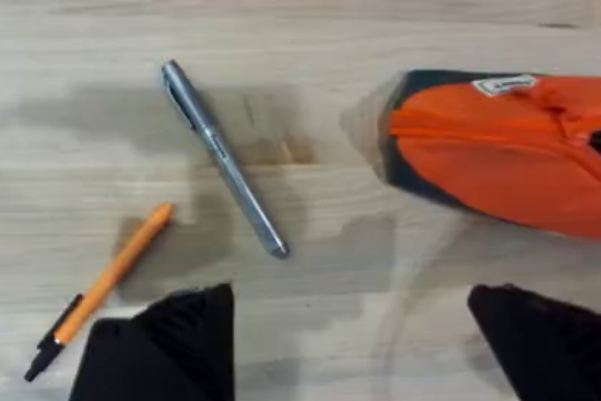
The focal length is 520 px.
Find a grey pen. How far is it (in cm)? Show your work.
Pixel: (223, 157)
Edge pixels: (165, 64), (286, 256)
Span in the image = sqrt((286 - 165)**2 + (256 - 64)**2) = 227 px
Physical span ~ 14.3 cm
Depth = focal length * physical span / span in the image = 520 * 14.3 / 227 = 32.8 cm
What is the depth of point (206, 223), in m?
0.34
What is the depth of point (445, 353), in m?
0.39
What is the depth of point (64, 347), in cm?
34.0
